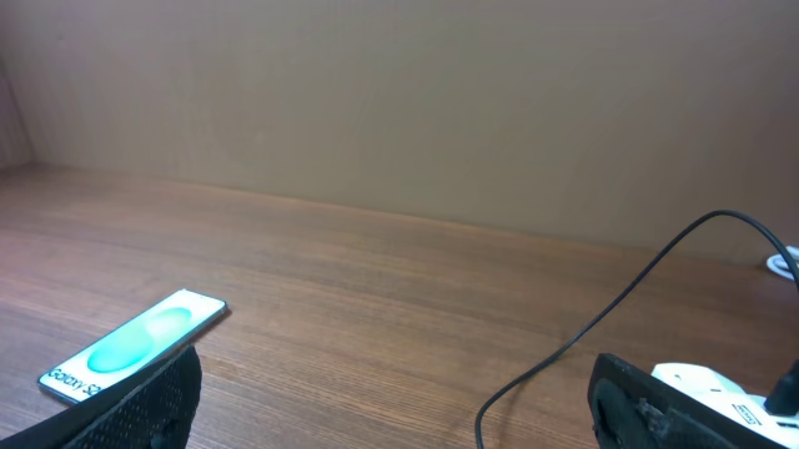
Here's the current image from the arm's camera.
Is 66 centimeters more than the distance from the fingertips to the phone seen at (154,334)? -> yes
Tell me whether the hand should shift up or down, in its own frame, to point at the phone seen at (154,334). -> down
